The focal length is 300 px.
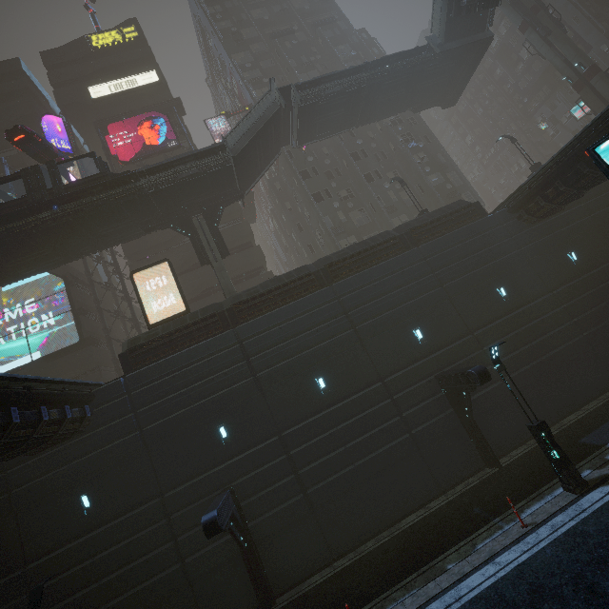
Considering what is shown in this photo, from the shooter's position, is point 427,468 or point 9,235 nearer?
point 427,468

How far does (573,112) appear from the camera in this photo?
39.8 metres

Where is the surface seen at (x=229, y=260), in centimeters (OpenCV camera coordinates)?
(-718, -425, 2928)

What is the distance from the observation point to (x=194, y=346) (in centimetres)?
1611

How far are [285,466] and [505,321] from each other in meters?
14.5

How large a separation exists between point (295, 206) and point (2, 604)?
35.2m

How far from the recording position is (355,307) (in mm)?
17438

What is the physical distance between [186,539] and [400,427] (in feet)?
36.6

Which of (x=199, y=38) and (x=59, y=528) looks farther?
(x=199, y=38)

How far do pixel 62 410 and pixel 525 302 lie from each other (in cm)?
2448

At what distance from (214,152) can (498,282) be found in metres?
20.1

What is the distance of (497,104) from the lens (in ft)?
192

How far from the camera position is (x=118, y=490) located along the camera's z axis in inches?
558

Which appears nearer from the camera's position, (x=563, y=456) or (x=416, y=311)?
(x=563, y=456)

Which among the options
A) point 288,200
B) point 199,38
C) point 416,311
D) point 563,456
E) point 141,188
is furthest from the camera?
point 199,38

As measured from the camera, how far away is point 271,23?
133ft

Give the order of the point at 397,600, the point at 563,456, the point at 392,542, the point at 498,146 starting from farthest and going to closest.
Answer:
the point at 498,146 → the point at 392,542 → the point at 563,456 → the point at 397,600

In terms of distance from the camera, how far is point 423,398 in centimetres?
1600

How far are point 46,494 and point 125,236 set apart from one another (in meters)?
16.5

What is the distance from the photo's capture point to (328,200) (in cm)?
3089

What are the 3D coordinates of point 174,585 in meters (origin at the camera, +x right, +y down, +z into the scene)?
(-5.58, 12.08, 13.09)

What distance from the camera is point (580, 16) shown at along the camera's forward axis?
42.3 m

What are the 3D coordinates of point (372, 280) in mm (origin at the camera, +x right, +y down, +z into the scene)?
(3983, -1421, 17828)
